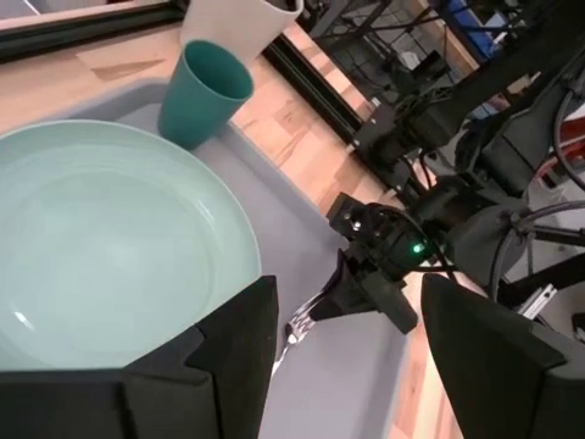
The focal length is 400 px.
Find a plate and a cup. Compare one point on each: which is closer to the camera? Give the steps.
Plate: pixel (88, 237), depth ≈ 33.7 cm
Cup: pixel (200, 116), depth ≈ 40.2 cm
Depths: 33.7 < 40.2
Closer to the camera: plate
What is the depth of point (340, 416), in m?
0.41
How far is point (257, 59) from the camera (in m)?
0.65
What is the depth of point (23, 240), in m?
0.30
